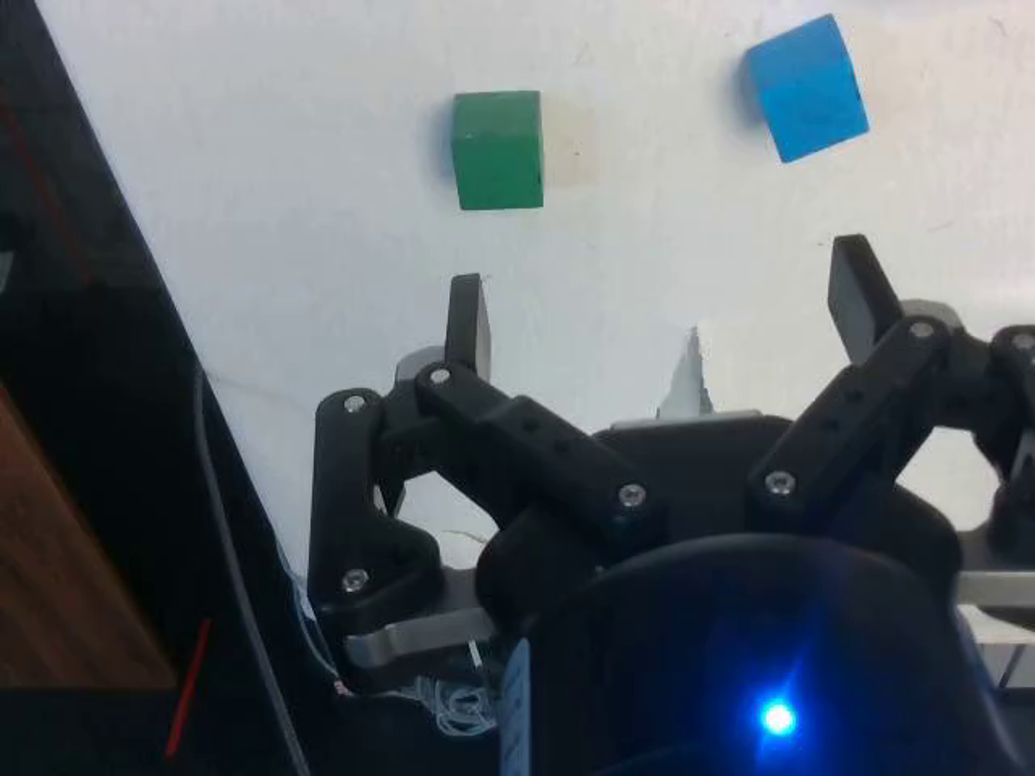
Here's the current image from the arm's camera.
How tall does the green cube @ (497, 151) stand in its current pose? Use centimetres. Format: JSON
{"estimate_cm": 5.0}

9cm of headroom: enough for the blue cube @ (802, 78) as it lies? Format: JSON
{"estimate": true}

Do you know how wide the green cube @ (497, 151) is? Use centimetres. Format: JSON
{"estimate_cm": 4.9}

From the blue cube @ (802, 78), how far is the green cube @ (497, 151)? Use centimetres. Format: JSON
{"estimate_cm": 16.6}

